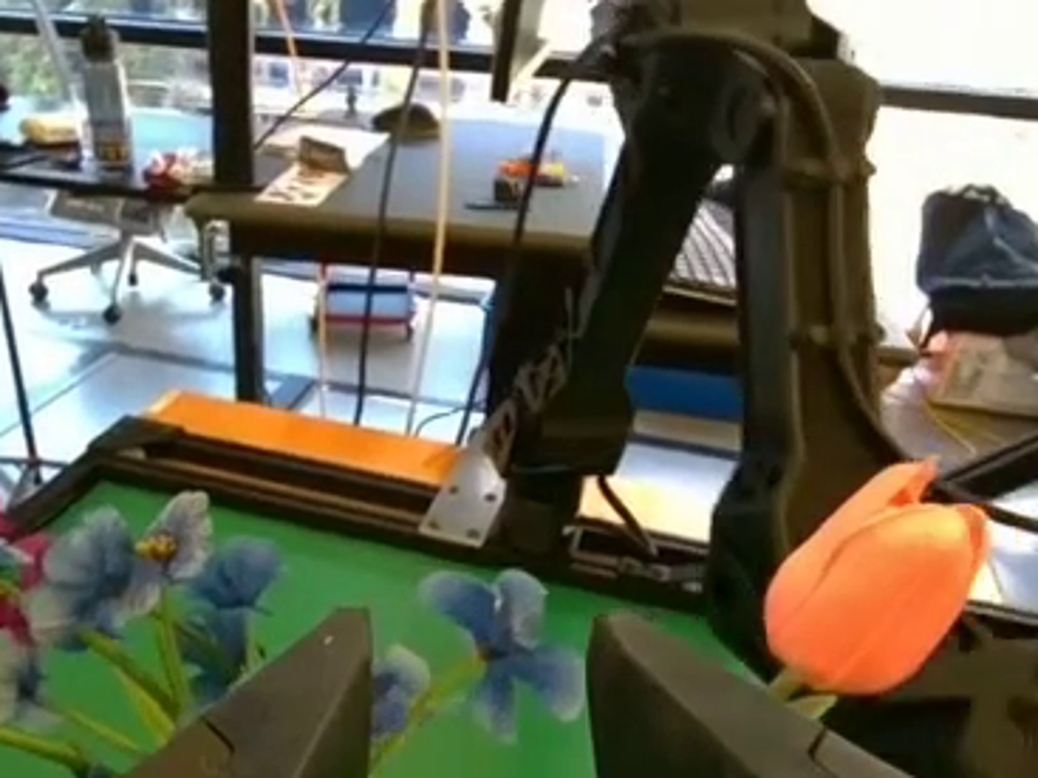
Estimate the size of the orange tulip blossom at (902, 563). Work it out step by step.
True size ≈ 4.5 cm
Endpoints: (794, 672), (962, 503)
Size in the image = √((962 − 794)² + (672 − 503)²) = 238 px
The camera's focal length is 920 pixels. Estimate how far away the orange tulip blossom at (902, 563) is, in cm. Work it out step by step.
Distance from the camera = focal length × true size ÷ size in the image = 920 × 4.5 ÷ 238 = 17.4 cm
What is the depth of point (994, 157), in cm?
292.6
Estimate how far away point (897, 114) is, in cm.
294.4
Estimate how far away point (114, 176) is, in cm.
196.4
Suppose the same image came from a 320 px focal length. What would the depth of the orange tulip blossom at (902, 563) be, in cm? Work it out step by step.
Distance from the camera = focal length × true size ÷ size in the image = 320 × 4.5 ÷ 238 = 6.1 cm
